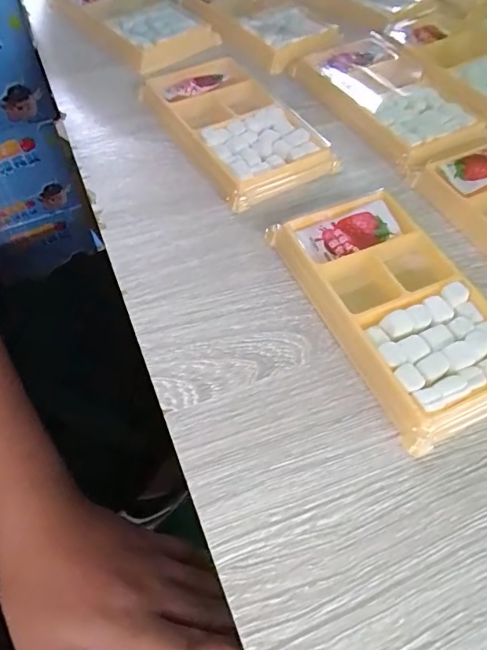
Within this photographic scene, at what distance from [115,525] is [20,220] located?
0.440 meters

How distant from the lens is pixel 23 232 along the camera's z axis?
60.4 centimetres

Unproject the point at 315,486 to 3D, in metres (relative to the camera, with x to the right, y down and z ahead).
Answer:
(0.029, 0.066, 0.188)

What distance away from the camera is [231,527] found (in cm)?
17.8

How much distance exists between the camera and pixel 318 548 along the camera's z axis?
0.574 ft

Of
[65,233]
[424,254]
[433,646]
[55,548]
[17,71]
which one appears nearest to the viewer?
[433,646]

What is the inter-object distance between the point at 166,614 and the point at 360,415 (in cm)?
18.0

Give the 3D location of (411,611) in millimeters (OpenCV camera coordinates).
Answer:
(60, 102, 164)

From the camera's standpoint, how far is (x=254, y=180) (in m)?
0.269

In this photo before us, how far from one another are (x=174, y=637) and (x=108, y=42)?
408mm

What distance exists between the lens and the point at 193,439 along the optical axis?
0.197m

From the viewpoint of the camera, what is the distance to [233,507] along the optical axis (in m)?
0.182

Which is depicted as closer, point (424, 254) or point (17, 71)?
point (424, 254)

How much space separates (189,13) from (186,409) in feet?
1.090

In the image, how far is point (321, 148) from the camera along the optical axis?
0.940 ft

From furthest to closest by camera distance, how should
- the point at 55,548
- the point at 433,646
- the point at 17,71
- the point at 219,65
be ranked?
the point at 17,71, the point at 219,65, the point at 55,548, the point at 433,646

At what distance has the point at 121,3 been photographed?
0.388m

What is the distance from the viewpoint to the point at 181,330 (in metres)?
0.227

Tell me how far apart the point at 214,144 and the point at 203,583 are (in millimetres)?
283

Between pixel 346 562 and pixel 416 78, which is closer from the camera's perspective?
pixel 346 562

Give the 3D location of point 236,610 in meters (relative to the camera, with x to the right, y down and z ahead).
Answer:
(-0.002, 0.101, 0.163)

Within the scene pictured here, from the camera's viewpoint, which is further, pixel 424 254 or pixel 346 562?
pixel 424 254

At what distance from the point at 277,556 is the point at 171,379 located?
0.086m
